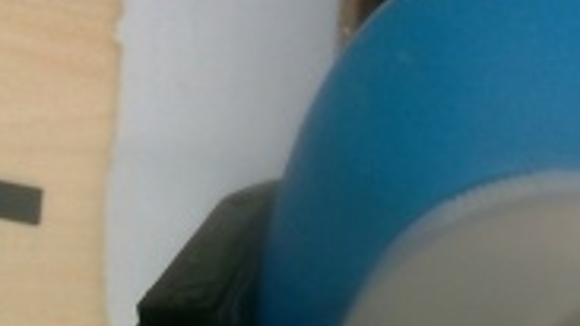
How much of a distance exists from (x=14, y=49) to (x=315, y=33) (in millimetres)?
163

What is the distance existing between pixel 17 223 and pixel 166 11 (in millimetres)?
147

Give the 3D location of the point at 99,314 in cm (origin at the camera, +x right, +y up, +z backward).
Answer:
(-10.4, -8.6, -41.0)

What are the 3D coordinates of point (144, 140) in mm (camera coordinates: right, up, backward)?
(-74, 11, -383)

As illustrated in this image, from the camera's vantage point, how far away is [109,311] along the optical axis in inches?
15.91

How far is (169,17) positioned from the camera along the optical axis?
369 millimetres

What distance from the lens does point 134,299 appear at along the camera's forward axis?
398mm

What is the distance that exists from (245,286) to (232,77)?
0.954ft

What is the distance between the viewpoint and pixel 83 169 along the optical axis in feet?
1.309

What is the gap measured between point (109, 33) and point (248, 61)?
0.077m

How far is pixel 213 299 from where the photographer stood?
0.076m

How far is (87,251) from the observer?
40.6 centimetres

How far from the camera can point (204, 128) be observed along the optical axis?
0.373 meters

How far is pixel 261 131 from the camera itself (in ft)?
1.199

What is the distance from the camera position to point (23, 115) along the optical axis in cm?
40.2

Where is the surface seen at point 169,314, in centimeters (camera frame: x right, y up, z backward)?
(-1.2, -1.6, -7.6)
